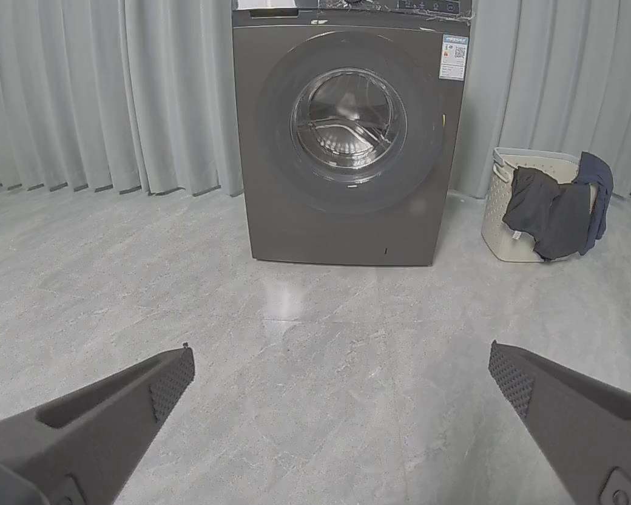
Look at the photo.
(1) farther from camera: point (614, 116) or the washing machine at (347, 116)?
Solution: Point (614, 116).
(2) Given 180 cm, is point (343, 264) nearer the camera than that?
Solution: Yep.
(3) If I'm looking through this camera, how far away is point (477, 321)?
Solution: 83.4 cm.
(4) How far is it from the washing machine at (347, 116) over to point (420, 332)?
Solution: 59.9 cm.
(5) What's the z-distance of point (113, 33) from the camera?
Solution: 104.3 cm.
